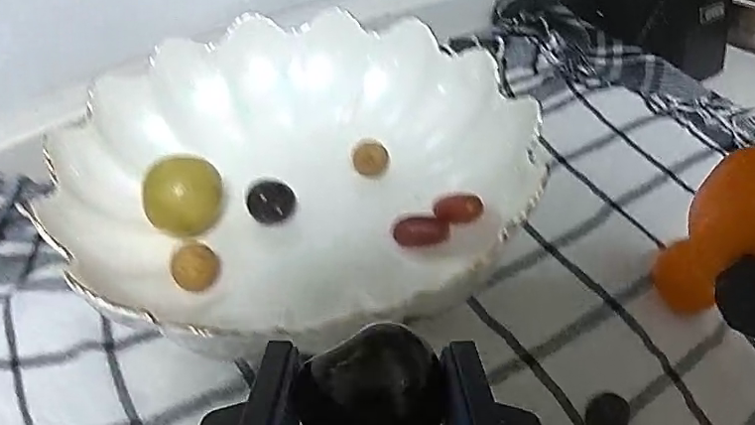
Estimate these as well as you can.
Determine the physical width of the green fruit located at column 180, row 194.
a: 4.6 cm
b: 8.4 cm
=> a
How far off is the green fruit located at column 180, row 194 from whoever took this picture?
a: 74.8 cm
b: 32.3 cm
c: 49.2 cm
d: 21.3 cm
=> b
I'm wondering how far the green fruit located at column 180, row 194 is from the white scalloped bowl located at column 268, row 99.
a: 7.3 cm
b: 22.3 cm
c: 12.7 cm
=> c
